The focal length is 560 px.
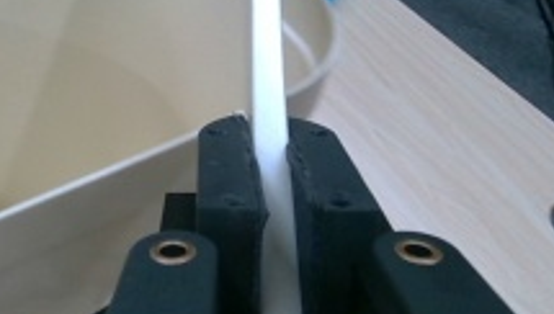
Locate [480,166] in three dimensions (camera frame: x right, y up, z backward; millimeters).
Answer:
(187, -7, -546)

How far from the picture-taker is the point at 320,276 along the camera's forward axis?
0.258 ft

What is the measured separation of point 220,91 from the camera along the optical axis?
266 mm

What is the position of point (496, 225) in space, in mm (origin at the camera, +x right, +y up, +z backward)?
(185, -57, -505)

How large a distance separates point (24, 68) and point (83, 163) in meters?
0.08

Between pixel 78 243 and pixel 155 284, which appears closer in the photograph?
pixel 155 284

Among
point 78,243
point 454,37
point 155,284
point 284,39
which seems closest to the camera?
point 155,284

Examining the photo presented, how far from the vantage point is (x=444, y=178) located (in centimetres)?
53.0

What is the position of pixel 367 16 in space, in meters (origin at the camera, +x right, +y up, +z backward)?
(0.105, 0.166, -0.668)

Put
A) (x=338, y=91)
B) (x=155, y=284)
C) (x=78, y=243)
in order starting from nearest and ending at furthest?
(x=155, y=284) < (x=78, y=243) < (x=338, y=91)

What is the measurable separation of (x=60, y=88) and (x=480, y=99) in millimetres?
447

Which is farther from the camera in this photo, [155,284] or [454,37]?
[454,37]

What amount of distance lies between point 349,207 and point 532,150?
543 mm

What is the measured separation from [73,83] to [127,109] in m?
0.04

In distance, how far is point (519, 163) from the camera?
0.55 metres

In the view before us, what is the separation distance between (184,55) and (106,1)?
50 millimetres

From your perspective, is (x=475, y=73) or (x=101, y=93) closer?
(x=101, y=93)

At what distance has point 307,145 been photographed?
93mm

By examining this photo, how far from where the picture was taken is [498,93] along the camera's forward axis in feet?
2.01

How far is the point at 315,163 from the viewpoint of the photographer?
0.09 m

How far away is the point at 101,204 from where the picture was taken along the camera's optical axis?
0.434 feet

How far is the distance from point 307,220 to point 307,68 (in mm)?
117

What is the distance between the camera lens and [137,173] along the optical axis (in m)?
0.13
